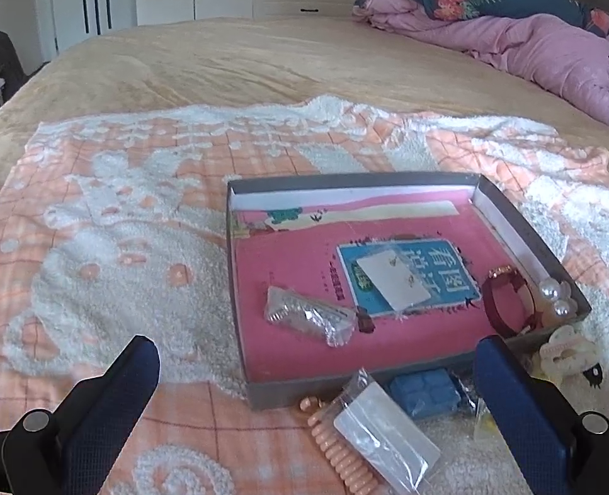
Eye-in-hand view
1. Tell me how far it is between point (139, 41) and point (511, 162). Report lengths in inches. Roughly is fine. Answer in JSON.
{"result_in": 47}
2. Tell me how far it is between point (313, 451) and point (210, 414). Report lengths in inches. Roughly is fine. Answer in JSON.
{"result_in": 3}
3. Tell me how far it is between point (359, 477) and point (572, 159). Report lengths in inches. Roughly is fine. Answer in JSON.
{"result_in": 25}
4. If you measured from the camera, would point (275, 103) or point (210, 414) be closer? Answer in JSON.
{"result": "point (210, 414)"}
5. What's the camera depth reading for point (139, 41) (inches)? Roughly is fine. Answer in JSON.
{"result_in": 43}
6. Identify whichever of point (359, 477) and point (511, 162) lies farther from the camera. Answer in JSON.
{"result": "point (511, 162)"}
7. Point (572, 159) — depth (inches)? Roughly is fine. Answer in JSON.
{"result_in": 21}
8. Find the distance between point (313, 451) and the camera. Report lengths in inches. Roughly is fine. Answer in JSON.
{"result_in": 9}
